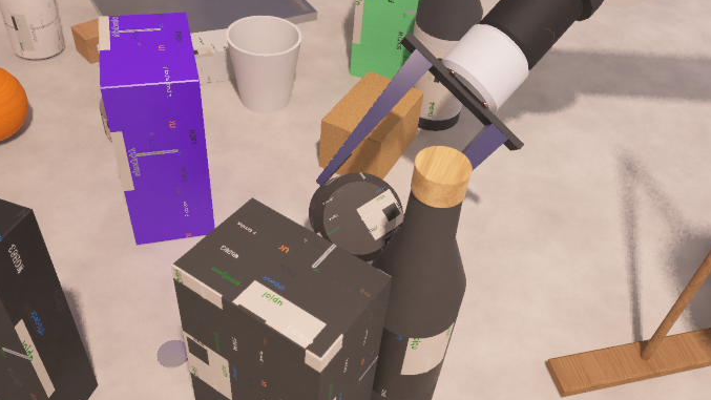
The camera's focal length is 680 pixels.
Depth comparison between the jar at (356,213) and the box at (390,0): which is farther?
box

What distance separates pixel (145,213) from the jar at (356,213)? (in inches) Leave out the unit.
8.3

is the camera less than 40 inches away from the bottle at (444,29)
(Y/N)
Y

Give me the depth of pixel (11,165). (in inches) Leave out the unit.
25.7

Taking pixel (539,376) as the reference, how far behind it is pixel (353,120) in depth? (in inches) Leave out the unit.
4.5

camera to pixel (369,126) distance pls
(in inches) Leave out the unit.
20.1

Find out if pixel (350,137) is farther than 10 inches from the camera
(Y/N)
Y

